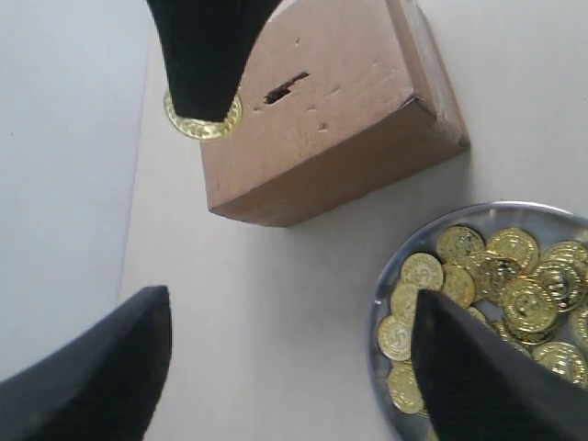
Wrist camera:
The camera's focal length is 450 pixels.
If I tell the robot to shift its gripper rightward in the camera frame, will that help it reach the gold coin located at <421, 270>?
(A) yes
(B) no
(A)
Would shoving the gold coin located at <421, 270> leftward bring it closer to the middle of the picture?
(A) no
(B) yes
(B)
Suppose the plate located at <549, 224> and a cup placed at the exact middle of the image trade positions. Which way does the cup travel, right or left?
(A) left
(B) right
(B)
